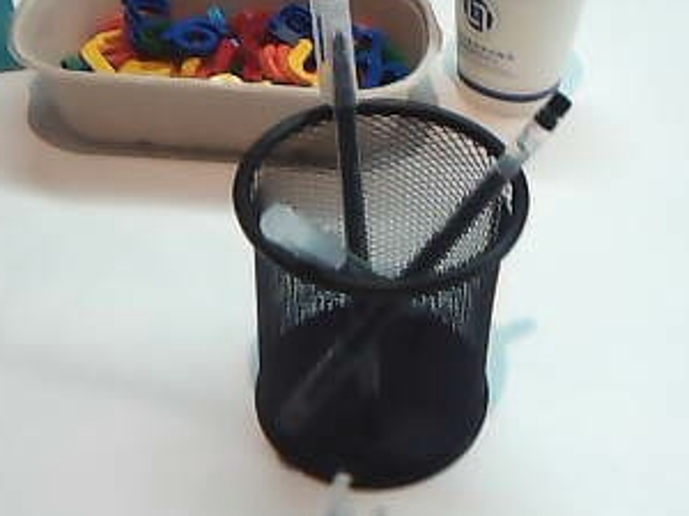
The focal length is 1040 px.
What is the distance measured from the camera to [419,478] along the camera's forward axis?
360 mm

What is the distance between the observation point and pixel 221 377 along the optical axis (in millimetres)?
393

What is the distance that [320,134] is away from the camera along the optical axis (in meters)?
0.35

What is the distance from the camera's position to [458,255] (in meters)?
0.33

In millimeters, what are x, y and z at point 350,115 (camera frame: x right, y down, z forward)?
(2, -47, 341)

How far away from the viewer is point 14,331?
0.41m

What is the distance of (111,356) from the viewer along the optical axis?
1.316 feet

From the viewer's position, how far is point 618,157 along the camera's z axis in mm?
491

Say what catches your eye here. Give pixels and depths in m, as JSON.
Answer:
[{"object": "pen", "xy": [460, 216], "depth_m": 0.325}]

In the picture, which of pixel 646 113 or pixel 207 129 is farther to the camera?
pixel 646 113

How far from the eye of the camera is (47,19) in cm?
49.8

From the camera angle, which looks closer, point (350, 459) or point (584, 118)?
point (350, 459)

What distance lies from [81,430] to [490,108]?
248mm

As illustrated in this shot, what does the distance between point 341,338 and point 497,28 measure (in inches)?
8.56

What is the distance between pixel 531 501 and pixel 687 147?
0.22 m

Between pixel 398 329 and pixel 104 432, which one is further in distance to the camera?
pixel 104 432

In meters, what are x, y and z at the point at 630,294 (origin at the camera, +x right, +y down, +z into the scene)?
(0.117, 0.016, 0.424)

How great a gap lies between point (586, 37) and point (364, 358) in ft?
1.05
